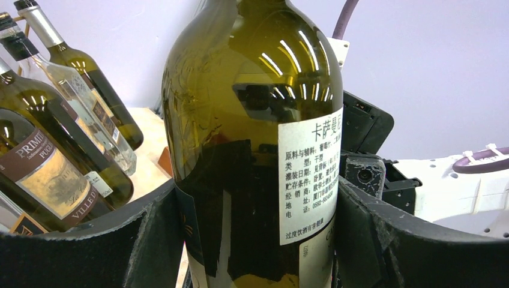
Report the distance the wine bottle located at [60, 76] lies ahead of the fingertips along the gripper's heading. (in inches) Tell me briefly.
9.1 in.
teleop check: sideways distance from claw to the wine bottle located at [60, 76]? (in inches) Tell me briefly.
Best guess: 11.3 in to the left.
